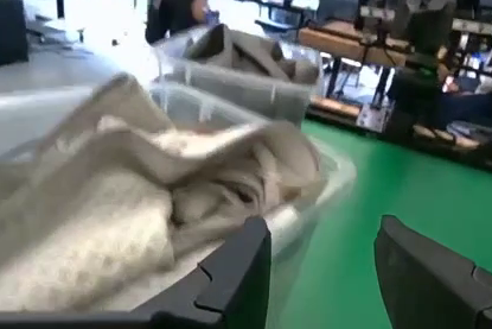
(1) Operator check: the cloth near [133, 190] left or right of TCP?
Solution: Left
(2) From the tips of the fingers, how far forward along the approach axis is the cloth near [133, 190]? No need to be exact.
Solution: 9 cm
